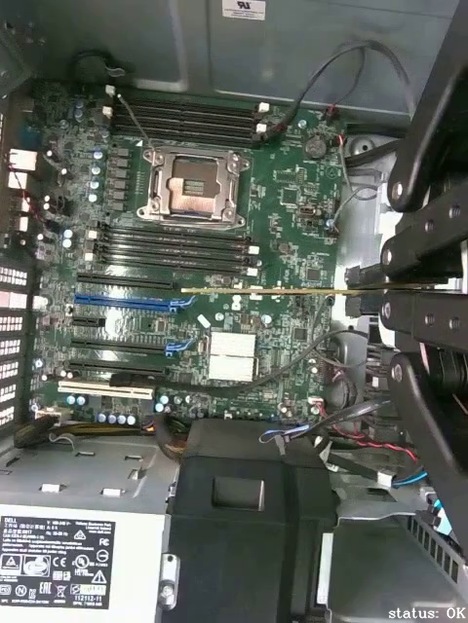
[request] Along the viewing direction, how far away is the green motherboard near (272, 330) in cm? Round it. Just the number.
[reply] 37
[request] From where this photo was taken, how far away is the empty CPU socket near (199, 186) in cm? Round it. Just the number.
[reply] 37
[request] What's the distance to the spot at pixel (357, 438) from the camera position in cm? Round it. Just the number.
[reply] 35
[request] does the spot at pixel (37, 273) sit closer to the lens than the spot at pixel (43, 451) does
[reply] No
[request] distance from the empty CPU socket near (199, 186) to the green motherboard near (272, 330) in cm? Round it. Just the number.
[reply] 16
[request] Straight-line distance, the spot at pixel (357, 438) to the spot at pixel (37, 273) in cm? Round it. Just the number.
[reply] 34
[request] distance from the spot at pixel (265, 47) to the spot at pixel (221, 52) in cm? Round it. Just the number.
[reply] 4
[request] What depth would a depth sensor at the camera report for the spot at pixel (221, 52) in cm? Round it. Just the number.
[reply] 31
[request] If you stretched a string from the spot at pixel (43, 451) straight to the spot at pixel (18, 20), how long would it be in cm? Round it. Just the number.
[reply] 33
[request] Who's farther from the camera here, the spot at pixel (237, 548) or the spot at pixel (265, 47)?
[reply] spot at pixel (265, 47)
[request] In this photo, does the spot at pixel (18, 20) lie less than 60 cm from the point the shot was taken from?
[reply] Yes
